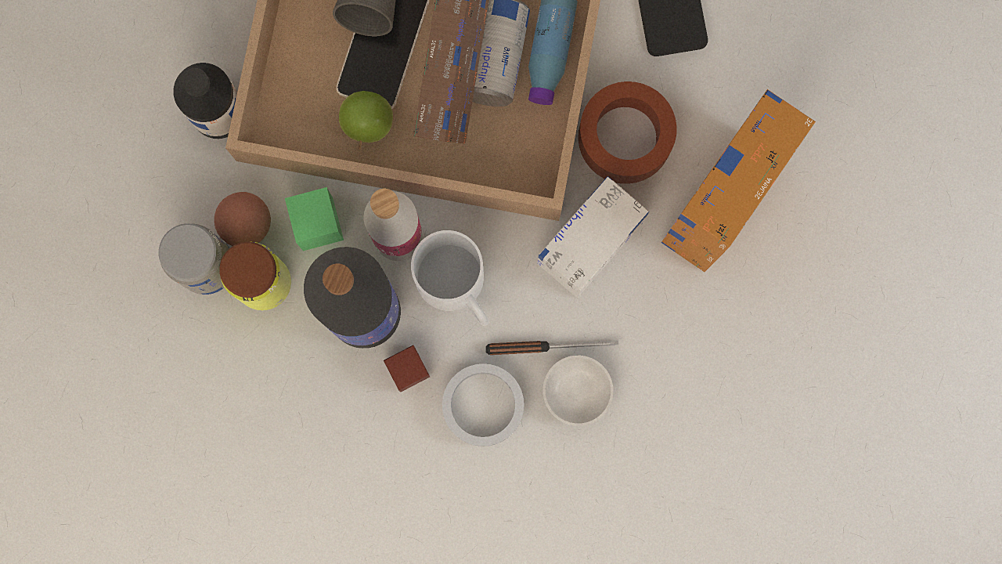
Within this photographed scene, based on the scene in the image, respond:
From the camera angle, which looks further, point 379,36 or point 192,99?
point 379,36

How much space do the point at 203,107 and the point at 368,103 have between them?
0.192 metres

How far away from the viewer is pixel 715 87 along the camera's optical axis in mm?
1883

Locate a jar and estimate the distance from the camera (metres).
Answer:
(255,276), 1.728 metres

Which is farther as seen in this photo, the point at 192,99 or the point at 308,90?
the point at 308,90

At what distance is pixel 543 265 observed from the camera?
182.9cm

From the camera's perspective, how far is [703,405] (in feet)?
6.016

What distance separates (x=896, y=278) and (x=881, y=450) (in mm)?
208

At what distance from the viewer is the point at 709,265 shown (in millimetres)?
1802

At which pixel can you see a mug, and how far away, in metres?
(449, 272), 1.849 metres

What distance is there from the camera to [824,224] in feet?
6.108

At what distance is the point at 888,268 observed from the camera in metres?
1.855

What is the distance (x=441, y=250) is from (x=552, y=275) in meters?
0.137

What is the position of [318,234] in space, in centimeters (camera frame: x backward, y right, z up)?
(-179.2, -21.3, 5.5)

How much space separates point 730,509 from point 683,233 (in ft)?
1.122

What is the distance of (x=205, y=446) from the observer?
1.826 m

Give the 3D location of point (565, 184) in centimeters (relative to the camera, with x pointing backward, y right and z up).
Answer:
(-179.1, 7.5, 11.4)

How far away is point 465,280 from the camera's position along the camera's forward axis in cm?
184.8
